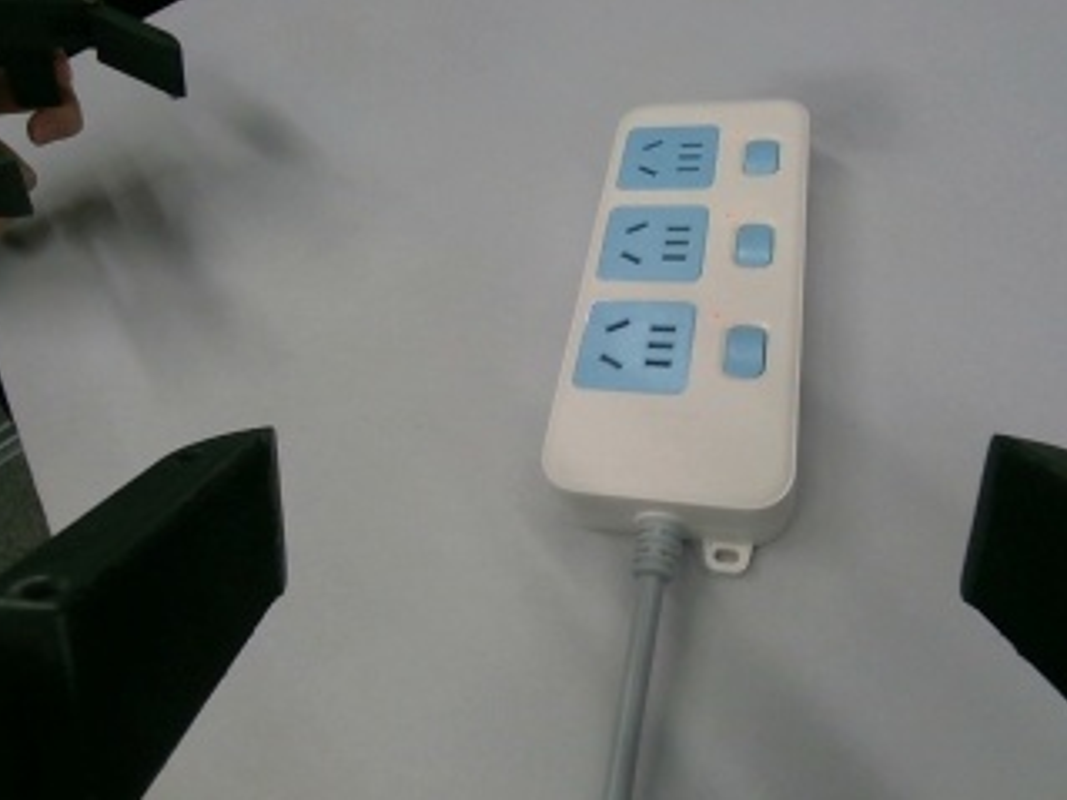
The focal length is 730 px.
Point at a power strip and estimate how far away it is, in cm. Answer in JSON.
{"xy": [673, 423], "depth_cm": 20.6}
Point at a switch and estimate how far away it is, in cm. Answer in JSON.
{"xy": [744, 336], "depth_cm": 21.6}
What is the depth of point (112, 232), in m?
0.371
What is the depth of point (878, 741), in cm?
17.8
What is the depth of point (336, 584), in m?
0.236
